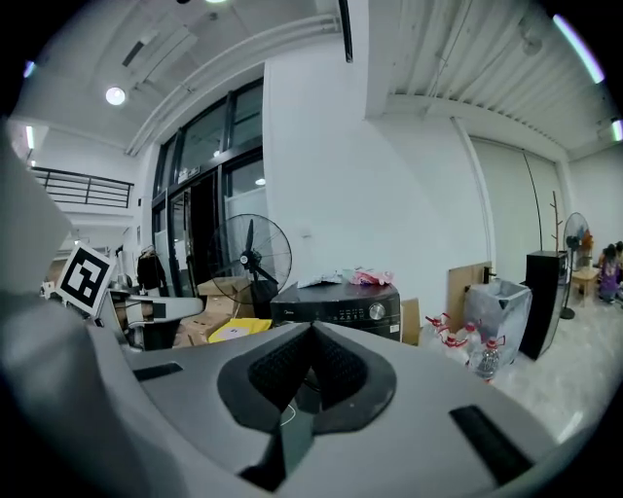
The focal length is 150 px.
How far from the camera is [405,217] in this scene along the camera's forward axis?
116.7 cm

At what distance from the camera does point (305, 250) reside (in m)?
1.373

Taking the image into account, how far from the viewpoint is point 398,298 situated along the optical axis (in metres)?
0.524

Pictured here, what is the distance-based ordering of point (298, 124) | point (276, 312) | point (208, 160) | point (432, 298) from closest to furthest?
point (276, 312), point (432, 298), point (298, 124), point (208, 160)

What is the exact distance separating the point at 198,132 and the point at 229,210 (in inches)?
82.80

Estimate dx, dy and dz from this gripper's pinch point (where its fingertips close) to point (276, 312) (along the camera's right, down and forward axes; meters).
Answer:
(-0.164, 0.243, 0.553)

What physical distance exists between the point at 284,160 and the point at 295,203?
50.0cm

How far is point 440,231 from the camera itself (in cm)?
110.0

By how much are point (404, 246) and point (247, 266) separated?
1.373m

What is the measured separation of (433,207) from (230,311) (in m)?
2.233

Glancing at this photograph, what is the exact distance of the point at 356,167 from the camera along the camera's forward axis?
1231 mm

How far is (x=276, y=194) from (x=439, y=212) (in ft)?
5.171

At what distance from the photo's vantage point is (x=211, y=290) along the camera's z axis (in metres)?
1.423

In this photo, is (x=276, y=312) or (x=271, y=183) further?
(x=271, y=183)

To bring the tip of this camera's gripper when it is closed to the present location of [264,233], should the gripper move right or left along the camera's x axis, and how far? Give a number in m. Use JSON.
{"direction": "left", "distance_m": 0.400}

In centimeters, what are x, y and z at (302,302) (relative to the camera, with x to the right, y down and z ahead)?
(-4.6, 22.2, 61.5)

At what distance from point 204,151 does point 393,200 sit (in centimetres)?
302.8

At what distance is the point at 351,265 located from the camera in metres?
1.290

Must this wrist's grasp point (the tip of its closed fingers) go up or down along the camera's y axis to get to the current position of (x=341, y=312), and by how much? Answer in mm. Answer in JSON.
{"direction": "down", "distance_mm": 201}

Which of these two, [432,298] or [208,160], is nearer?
[432,298]

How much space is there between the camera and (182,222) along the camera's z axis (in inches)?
83.05

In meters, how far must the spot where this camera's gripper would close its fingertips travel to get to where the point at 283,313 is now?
0.606

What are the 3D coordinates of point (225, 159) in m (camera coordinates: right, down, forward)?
(-1.277, -1.339, 1.761)

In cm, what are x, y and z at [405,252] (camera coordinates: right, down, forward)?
(82.0, 1.6, 118.1)

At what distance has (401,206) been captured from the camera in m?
1.169

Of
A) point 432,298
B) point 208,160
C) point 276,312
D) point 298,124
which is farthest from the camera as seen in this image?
point 208,160
